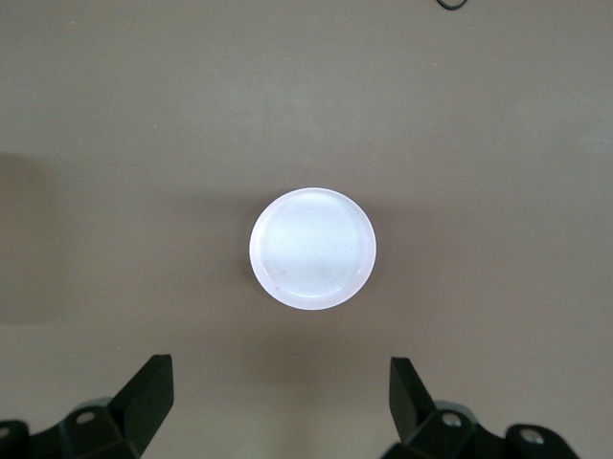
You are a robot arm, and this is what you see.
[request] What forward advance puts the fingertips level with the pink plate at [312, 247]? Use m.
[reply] approximately 0.391 m
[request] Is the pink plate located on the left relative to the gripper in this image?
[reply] no
